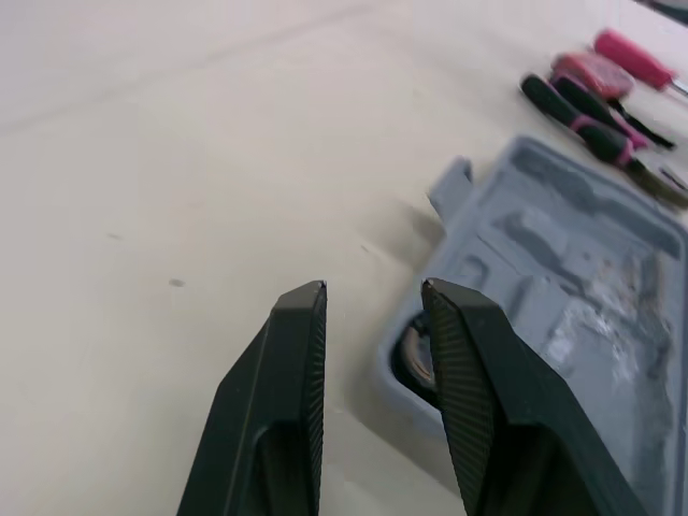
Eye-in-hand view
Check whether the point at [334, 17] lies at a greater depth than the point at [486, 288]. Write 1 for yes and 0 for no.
1
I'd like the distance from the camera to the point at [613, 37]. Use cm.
Depth: 41.3 cm.
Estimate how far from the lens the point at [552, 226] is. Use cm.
It's 22.4 cm away.
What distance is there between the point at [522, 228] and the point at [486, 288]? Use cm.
Roughly 5.1 cm in a straight line.
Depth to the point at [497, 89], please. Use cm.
The camera is 33.6 cm from the point at [497, 89].
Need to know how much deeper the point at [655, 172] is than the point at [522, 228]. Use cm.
7.2 cm more distance.
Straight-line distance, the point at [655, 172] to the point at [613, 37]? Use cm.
Just about 20.7 cm.
